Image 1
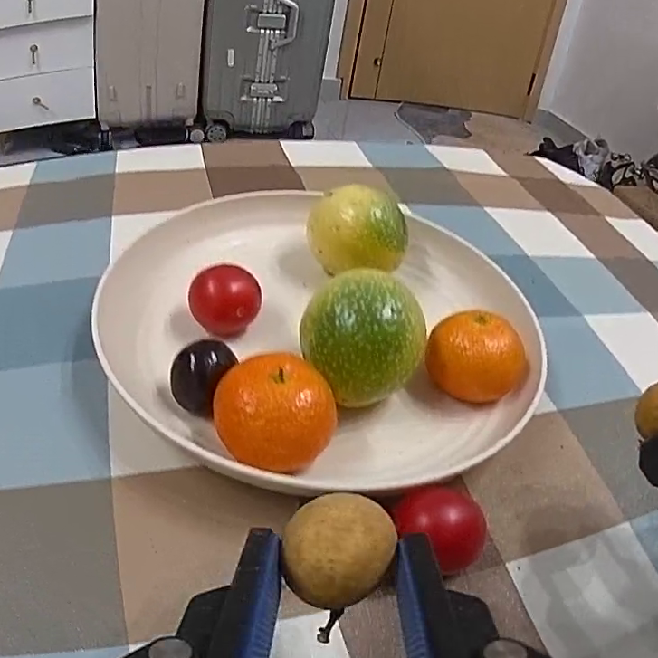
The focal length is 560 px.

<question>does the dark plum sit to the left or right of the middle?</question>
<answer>left</answer>
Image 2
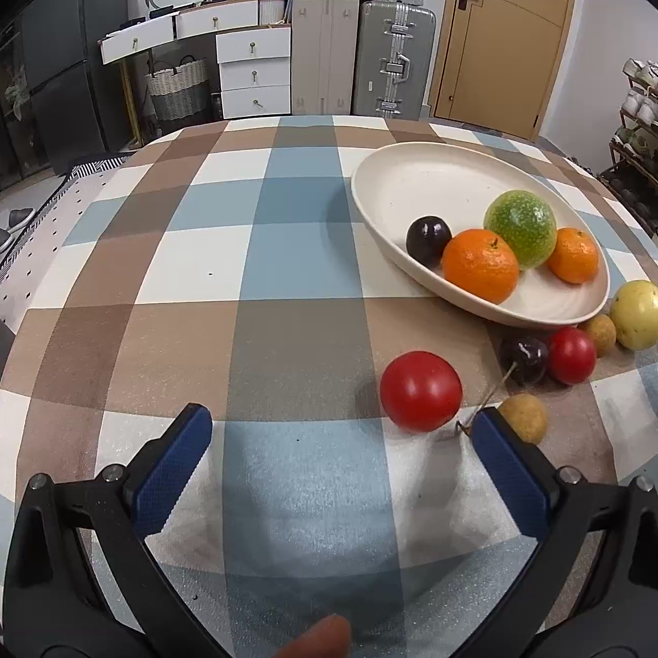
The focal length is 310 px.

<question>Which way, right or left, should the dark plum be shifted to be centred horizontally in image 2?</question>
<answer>left</answer>
